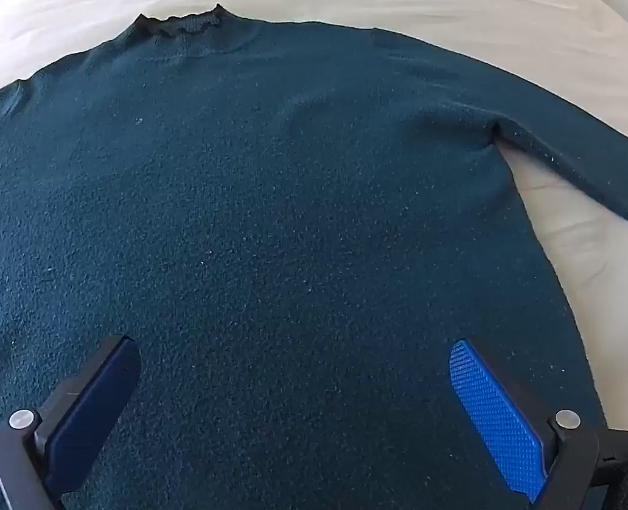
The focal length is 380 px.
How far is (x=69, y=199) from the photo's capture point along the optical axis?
0.236 meters

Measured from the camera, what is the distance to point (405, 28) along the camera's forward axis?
38.0cm

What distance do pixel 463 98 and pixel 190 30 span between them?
1.008ft

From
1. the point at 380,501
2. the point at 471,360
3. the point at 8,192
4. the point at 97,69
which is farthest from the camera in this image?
the point at 97,69

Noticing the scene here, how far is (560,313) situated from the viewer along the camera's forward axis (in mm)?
204

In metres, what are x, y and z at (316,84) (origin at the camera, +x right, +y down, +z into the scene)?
(0.004, -0.151, 0.309)

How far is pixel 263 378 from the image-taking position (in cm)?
18.9

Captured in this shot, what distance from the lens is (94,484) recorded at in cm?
14.9

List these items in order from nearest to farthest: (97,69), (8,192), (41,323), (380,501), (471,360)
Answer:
1. (471,360)
2. (380,501)
3. (41,323)
4. (8,192)
5. (97,69)

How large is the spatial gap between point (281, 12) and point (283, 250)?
0.339 metres

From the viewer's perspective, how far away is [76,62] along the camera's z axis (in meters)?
0.328

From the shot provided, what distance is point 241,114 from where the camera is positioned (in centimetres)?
28.7

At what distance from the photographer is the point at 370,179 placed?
254 millimetres

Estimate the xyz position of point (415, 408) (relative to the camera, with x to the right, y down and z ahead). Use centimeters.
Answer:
(5.5, 8.3, 18.4)

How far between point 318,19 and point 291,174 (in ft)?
0.849

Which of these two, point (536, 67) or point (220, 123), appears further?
point (536, 67)

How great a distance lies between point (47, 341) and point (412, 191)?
26.1cm

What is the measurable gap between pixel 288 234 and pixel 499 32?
17.04 inches

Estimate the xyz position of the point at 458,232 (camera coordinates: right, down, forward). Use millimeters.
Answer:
(96, -14, 235)

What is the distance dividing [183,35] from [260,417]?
1.278ft

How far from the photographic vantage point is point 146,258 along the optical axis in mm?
217

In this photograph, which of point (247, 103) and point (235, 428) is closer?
point (235, 428)

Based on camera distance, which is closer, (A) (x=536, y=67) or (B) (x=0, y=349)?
(B) (x=0, y=349)
